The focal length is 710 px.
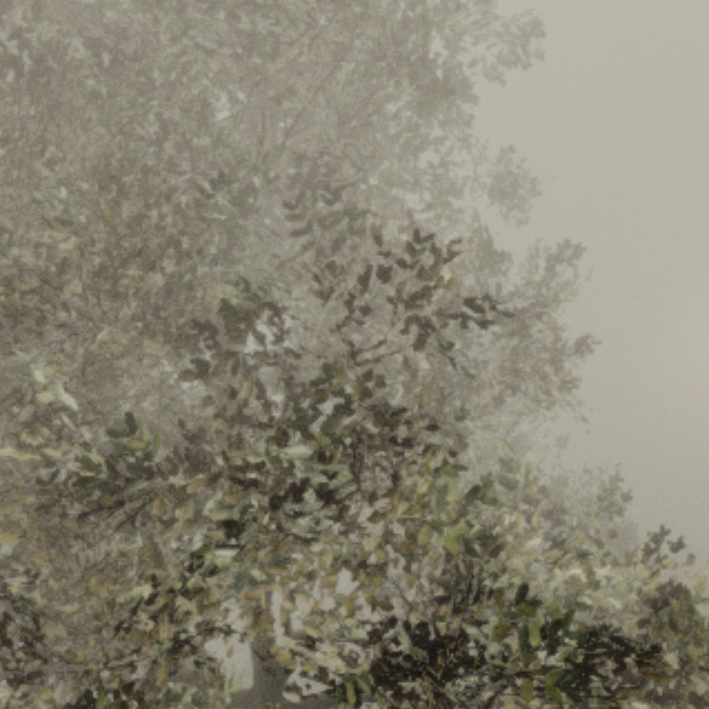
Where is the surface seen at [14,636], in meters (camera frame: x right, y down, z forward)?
(-3.56, 3.00, 8.50)

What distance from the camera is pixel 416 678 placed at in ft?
16.4

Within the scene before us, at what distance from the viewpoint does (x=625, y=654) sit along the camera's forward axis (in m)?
5.28

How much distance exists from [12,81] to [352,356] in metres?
4.00

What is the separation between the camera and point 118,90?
8038mm

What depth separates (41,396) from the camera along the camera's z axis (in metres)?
5.36

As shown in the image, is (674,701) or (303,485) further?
(674,701)

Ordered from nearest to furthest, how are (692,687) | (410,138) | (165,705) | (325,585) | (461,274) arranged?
(325,585) → (165,705) → (692,687) → (410,138) → (461,274)

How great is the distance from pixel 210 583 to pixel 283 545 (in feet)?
1.99

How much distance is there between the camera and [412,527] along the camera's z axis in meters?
5.33

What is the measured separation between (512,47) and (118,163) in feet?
19.7

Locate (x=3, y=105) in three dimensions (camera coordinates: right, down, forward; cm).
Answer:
(-330, -242, 727)

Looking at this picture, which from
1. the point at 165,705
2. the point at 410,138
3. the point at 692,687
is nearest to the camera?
the point at 165,705

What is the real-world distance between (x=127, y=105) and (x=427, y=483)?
5.24 meters

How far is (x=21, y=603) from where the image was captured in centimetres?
508

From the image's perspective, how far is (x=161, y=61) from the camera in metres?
7.08

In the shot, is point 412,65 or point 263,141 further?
point 412,65

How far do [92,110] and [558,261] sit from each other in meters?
7.74

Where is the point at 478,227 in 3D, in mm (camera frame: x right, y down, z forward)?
(2135, -2140, 11579)

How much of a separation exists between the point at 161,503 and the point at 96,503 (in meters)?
0.44

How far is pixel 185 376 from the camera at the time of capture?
6.41 metres

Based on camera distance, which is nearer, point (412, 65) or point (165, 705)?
point (165, 705)

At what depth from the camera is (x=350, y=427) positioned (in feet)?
18.0
